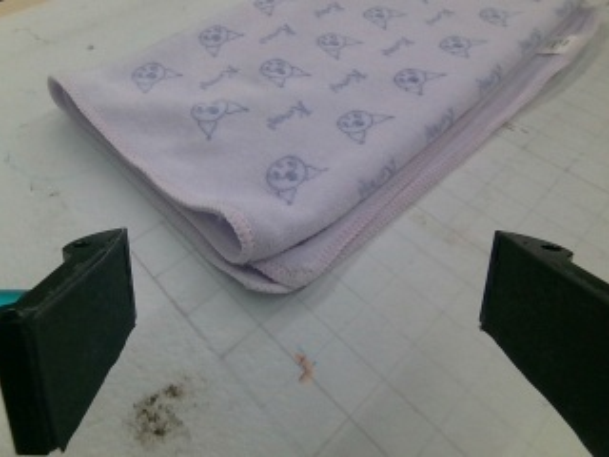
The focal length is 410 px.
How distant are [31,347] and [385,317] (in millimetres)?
137

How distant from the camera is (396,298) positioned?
17.9 centimetres

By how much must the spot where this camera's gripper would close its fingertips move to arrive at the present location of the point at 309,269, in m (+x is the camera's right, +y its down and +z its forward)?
(0.003, 0.009, 0.058)

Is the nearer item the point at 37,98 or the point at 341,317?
the point at 341,317

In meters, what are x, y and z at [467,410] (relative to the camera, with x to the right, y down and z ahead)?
(0.058, 0.065, 0.153)

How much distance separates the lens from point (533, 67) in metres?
0.28

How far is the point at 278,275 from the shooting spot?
17.0cm

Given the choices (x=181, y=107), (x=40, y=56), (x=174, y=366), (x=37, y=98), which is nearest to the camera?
(x=174, y=366)

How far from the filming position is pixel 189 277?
6.97 inches

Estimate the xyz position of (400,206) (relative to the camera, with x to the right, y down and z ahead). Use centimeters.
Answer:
(4.7, -1.1, 21.0)

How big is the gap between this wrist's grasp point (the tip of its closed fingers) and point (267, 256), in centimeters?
5.6

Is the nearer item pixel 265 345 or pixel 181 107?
pixel 265 345

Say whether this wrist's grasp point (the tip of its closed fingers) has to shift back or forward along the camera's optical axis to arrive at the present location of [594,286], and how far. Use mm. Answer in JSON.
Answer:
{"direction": "back", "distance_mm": 39}

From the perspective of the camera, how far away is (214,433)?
141 mm

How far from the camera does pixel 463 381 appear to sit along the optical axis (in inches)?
6.28

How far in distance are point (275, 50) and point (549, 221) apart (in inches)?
7.15

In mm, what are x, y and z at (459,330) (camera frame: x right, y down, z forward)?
(62, 41, 172)

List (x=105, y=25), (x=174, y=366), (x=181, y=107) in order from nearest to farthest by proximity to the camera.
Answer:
(x=174, y=366), (x=181, y=107), (x=105, y=25)

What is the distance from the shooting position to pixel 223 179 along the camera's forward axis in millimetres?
195

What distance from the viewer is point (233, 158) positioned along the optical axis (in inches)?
7.98

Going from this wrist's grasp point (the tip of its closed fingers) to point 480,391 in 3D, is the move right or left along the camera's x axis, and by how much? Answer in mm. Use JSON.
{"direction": "right", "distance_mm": 65}

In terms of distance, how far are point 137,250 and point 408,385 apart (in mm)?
127

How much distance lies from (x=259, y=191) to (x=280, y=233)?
0.099 ft

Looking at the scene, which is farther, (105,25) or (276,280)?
(105,25)

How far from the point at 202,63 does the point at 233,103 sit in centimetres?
4.8

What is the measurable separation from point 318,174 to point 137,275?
9.5 centimetres

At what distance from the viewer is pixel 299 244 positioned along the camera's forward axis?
0.18 metres
